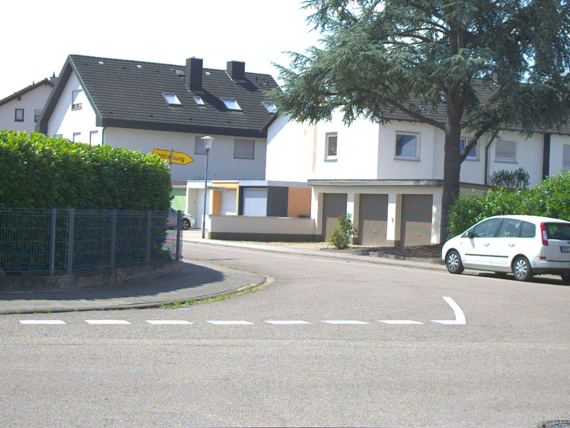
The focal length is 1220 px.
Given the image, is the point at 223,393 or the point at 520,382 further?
the point at 520,382

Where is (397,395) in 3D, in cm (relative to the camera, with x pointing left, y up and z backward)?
(-85, -136, -925)

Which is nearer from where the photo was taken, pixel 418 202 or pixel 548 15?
pixel 548 15

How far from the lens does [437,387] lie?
971 centimetres

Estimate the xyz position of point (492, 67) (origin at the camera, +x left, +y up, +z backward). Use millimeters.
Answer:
(-6637, 4669, -39081)

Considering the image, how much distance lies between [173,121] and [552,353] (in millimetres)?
64712

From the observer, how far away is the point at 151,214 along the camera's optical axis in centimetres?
2346

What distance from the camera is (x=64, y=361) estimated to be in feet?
33.9

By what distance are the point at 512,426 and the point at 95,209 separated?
44.1 ft

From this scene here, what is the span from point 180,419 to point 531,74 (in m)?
33.4

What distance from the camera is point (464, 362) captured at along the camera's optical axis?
1140 centimetres

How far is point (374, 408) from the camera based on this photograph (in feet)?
28.9

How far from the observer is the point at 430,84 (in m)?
45.9

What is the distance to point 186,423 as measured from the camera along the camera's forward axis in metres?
7.92

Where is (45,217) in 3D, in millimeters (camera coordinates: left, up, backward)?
(3805, -54, -19421)

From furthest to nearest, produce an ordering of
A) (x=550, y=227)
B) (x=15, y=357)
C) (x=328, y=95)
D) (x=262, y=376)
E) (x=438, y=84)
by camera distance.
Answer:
1. (x=438, y=84)
2. (x=328, y=95)
3. (x=550, y=227)
4. (x=15, y=357)
5. (x=262, y=376)

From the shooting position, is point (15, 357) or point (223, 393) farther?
point (15, 357)

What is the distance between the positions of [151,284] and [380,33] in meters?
19.8

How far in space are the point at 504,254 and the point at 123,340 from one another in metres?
19.2

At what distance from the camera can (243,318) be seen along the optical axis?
614 inches

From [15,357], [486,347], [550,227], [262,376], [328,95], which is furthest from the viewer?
[328,95]

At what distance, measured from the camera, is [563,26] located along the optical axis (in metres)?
38.5

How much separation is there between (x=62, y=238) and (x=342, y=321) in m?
5.93
